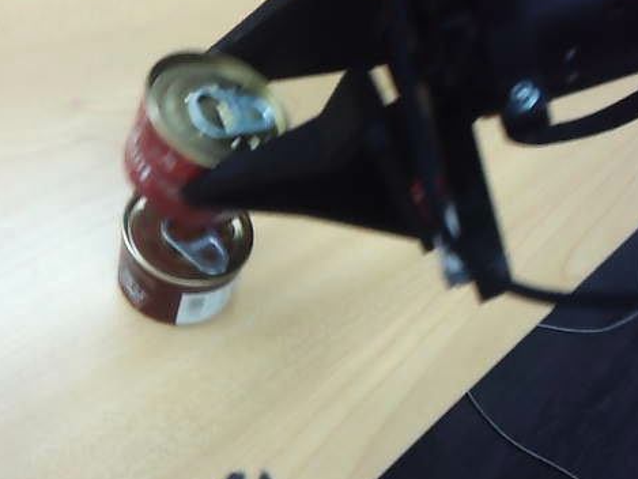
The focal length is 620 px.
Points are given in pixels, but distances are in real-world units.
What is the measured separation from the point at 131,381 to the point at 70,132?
0.14 meters

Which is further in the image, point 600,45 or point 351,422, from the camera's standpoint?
point 351,422

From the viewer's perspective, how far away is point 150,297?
0.26m

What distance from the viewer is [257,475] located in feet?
0.81

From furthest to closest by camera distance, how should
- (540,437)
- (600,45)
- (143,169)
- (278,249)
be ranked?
(540,437), (278,249), (143,169), (600,45)

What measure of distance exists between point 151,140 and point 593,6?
0.464 ft

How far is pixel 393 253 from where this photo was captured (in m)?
0.34

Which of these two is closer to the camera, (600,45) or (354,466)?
(600,45)

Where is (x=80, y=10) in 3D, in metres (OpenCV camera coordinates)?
(-0.142, -0.137, 0.372)

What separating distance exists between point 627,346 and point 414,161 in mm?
1400

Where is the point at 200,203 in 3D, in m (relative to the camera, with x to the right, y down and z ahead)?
(-0.041, -0.013, 0.216)

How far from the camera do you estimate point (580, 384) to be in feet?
4.15

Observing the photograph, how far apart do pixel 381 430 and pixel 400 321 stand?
60 mm

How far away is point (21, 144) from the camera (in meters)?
0.30

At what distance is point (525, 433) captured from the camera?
3.793ft

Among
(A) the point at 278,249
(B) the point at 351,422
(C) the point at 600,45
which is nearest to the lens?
(C) the point at 600,45

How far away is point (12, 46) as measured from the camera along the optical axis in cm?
33.7

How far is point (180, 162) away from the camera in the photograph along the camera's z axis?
0.21 m

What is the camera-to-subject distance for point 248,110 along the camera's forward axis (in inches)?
8.78

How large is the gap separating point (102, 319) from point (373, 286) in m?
0.14

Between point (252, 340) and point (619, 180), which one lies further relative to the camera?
point (619, 180)

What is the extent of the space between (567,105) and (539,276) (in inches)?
7.45

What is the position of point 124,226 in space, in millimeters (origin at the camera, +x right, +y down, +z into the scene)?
(-78, -5, 247)
